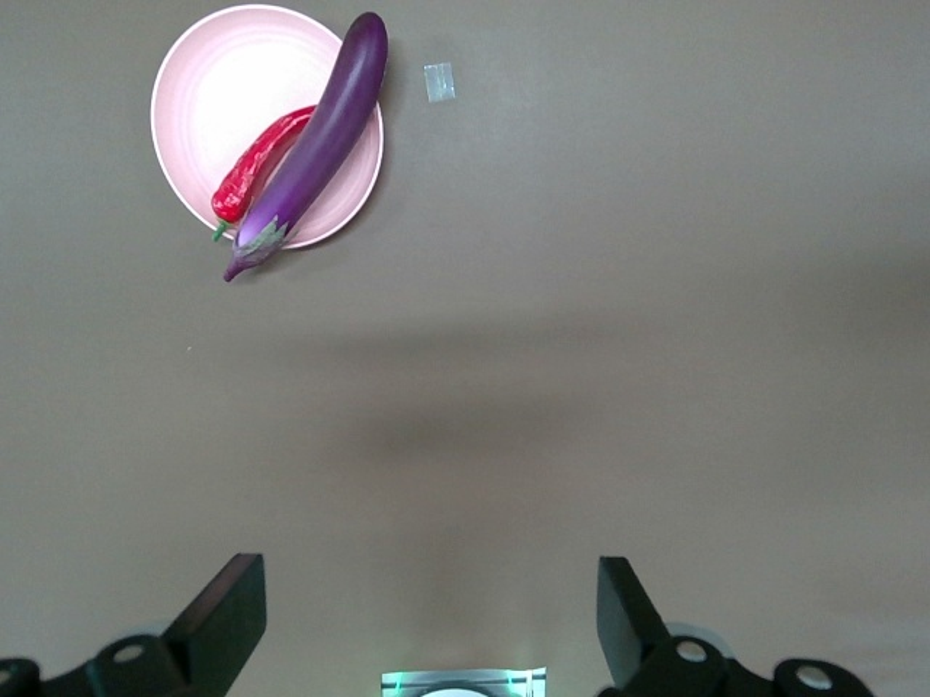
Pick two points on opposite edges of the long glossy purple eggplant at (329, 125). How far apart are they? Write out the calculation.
True size: about 22.5 cm
Opposite edges: (252, 266), (384, 27)
Size in pixels = sqrt((384 - 252)^2 + (266 - 27)^2) = 273 px
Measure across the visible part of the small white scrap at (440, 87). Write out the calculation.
True size: about 3.2 cm
Opposite edges: (437, 63), (442, 101)
Size in pixels = sqrt((442 - 437)^2 + (101 - 63)^2) = 38 px
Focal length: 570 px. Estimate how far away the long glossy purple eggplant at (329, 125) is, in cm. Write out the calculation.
Distance from the camera = focal length * true size / size in pixels = 570 * 22.5 / 273 = 47.0 cm
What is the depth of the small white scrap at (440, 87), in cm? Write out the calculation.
Distance from the camera = focal length * true size / size in pixels = 570 * 3.2 / 38 = 48.0 cm
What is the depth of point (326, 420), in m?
0.58
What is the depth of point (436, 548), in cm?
62.0
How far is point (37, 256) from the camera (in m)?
0.53
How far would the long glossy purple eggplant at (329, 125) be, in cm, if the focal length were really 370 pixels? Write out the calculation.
Distance from the camera = focal length * true size / size in pixels = 370 * 22.5 / 273 = 30.5 cm
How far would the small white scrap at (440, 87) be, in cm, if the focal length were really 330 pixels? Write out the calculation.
Distance from the camera = focal length * true size / size in pixels = 330 * 3.2 / 38 = 27.8 cm
